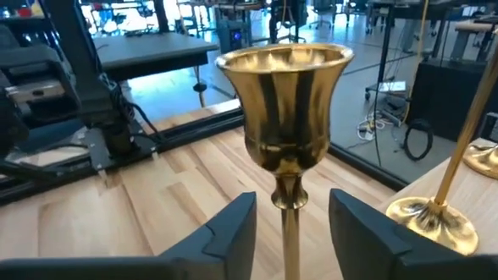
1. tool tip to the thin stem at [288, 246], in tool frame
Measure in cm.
0.3 cm left; 1.1 cm down; 1.4 cm back
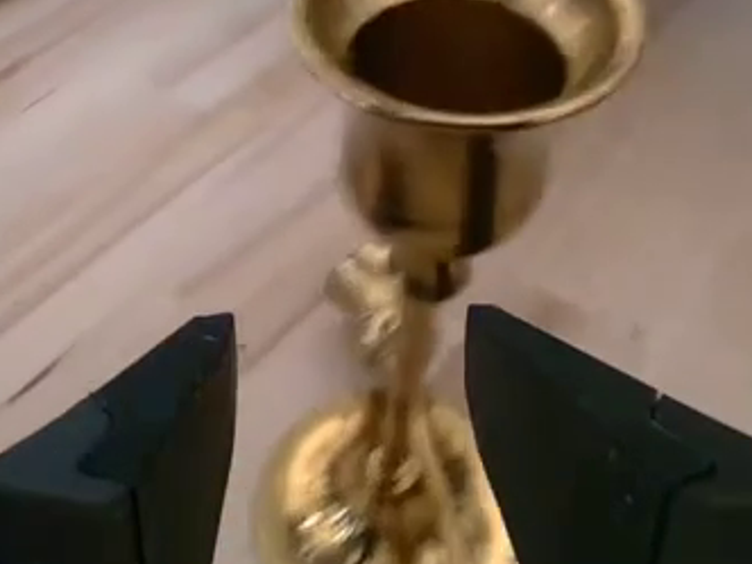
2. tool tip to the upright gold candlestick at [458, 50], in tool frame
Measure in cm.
0.8 cm right; 4.5 cm up; 1.5 cm back
